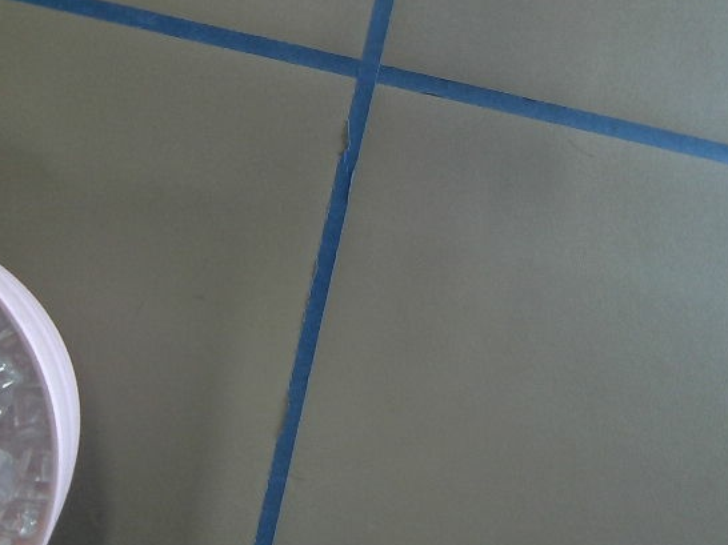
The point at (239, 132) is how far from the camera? approx. 32.9 centimeters
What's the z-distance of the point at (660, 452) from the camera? approx. 35.6 centimeters
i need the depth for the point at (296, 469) approx. 34.2 centimeters
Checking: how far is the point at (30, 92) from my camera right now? approx. 32.1 centimeters
